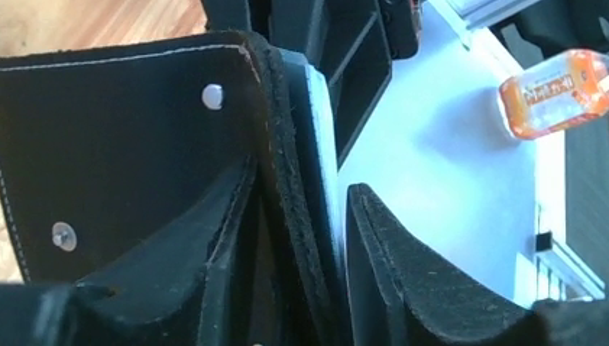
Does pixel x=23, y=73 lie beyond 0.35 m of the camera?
no
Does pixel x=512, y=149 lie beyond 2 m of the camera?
no
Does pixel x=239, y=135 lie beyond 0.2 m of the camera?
no
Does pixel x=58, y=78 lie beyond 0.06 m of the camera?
yes
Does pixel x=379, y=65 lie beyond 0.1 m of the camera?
yes
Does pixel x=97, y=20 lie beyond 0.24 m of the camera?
yes
